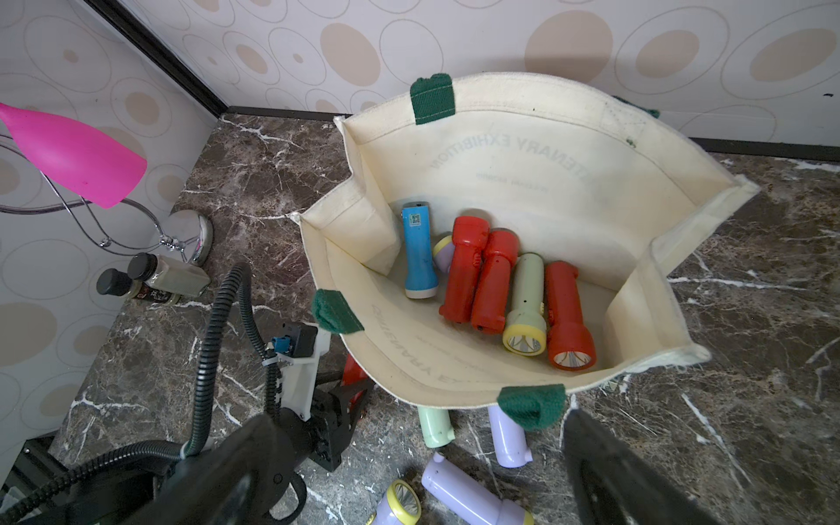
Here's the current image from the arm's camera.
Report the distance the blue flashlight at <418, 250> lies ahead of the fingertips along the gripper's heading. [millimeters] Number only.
295
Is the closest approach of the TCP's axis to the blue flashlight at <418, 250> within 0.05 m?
no
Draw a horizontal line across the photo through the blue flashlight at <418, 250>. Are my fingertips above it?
no
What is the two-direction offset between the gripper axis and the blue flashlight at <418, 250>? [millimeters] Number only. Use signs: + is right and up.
[-2, -76]
